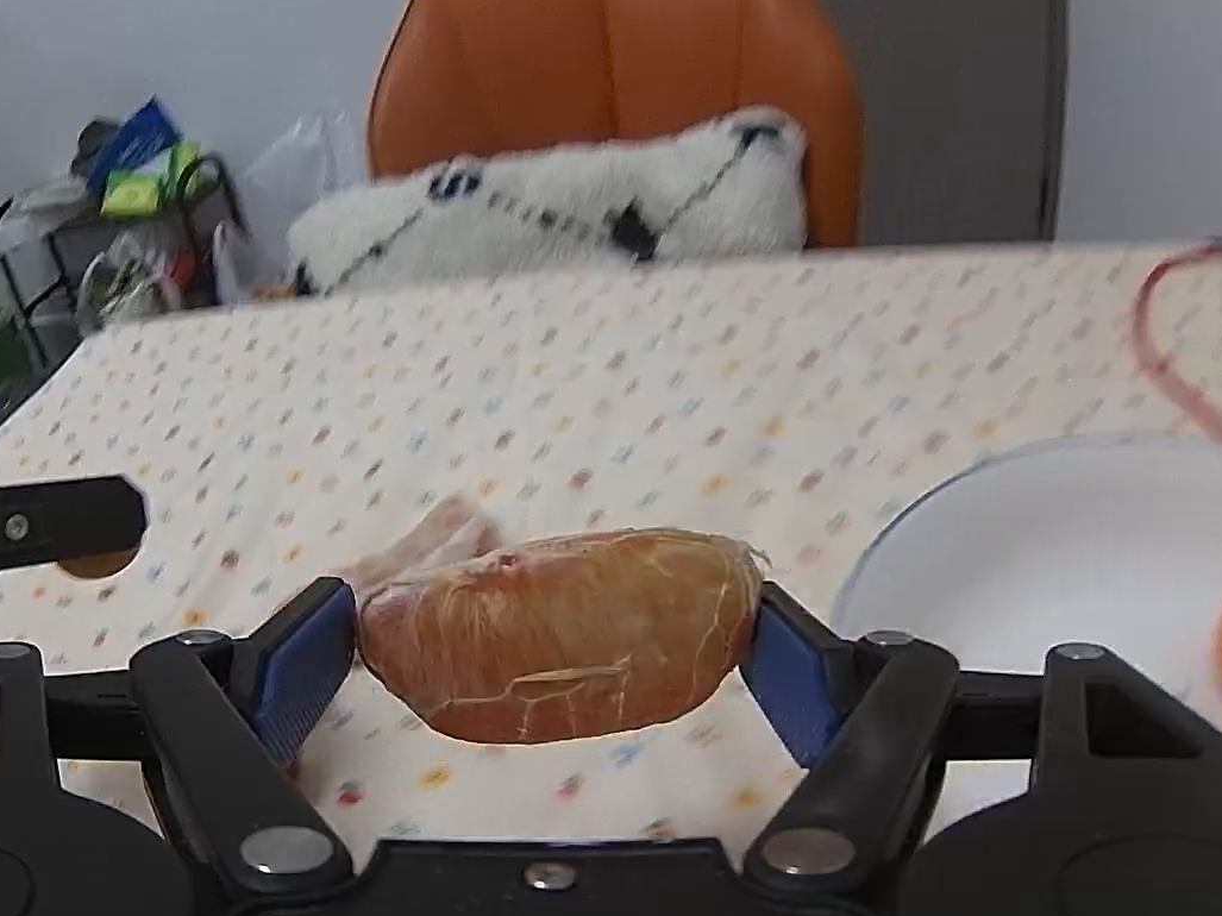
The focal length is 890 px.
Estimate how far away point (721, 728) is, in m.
0.232
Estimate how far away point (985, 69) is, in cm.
161.9
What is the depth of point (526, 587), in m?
0.121
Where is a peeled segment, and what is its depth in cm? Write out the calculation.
Pixel: (600, 631)
Edge pixels: (365, 663), (755, 614)
Size in pixels = √((755 − 365)² + (663 − 614)²) = 393 px
Actual size ≈ 5.7 cm
Distance from the camera = focal length × actual size / size in pixels = 890 × 5.7 / 393 = 12.9 cm
